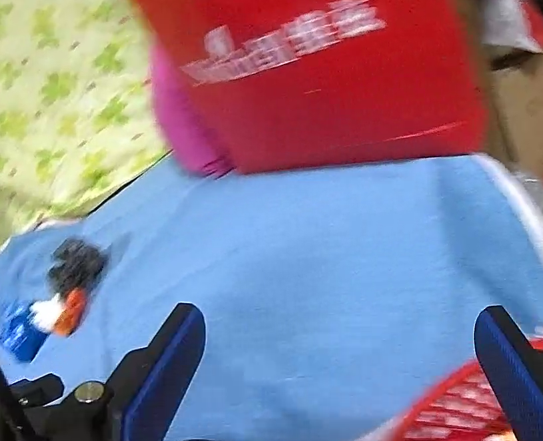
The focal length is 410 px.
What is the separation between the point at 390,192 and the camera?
0.391 metres

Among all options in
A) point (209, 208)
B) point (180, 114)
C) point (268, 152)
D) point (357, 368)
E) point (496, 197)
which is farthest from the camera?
point (180, 114)

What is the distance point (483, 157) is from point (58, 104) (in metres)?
1.177

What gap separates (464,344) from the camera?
291 millimetres

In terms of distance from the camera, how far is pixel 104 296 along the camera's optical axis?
0.534 metres

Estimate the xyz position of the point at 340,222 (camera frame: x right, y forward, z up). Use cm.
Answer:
(6.8, 39.8, -0.3)

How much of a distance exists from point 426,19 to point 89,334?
0.524m

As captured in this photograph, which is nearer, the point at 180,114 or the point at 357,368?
the point at 357,368

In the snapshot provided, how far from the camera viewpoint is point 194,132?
64.4cm

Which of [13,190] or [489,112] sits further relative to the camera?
[13,190]

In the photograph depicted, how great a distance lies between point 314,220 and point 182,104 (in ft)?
1.093

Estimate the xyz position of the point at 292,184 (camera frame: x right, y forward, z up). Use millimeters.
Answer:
(26, 508, 45)

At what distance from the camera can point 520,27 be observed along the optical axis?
61.6cm

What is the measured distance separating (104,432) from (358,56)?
0.352 m

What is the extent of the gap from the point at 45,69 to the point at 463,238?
1.239m

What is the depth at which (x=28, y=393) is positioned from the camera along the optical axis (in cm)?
22.8

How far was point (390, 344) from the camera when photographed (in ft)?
0.973

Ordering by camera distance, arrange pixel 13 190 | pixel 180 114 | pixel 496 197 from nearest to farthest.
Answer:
pixel 496 197 < pixel 180 114 < pixel 13 190

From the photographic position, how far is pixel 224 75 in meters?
0.428

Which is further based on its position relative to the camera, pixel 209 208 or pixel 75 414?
pixel 209 208

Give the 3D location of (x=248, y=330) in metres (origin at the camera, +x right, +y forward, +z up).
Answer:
(-0.022, 0.358, -0.098)

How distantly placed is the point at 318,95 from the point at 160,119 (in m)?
0.403

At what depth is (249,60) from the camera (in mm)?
390
